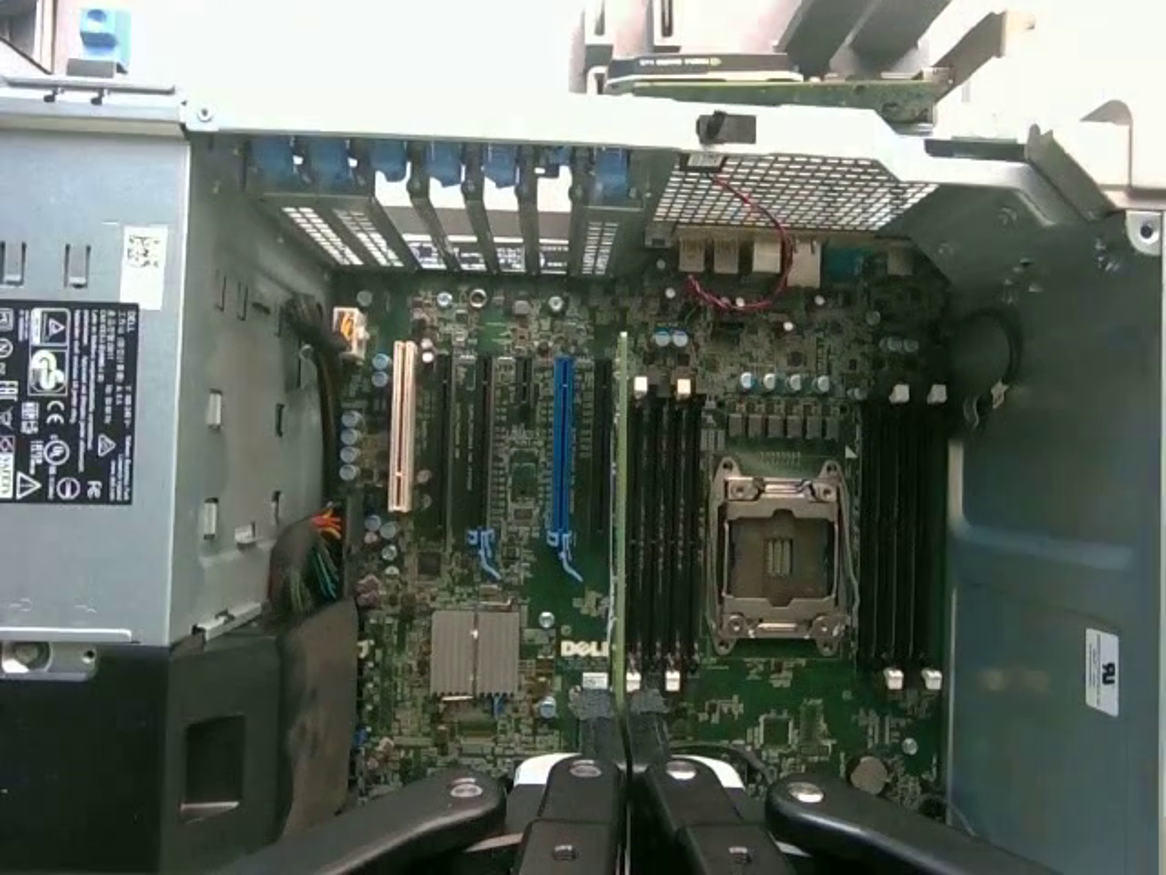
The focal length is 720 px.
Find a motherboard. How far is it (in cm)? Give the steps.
Position in the image: (718, 582)
Endpoints: (348, 524), (935, 524)
Span in pixels = 935 - 348 = 587 px
Actual span: about 30.7 cm
Depth = focal length * actual span / span in pixels = 720 * 30.7 / 587 = 37.7 cm
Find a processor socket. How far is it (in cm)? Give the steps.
Position in the image: (775, 527)
Endpoints: (776, 638), (779, 477)
Span in pixels = sqrt((779 - 776)^2 + (638 - 477)^2) = 161 px
Actual span: about 8.4 cm
Depth = focal length * actual span / span in pixels = 720 * 8.4 / 161 = 37.6 cm
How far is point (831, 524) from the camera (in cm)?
37.8
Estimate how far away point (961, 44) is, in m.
0.314
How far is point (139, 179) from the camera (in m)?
0.228
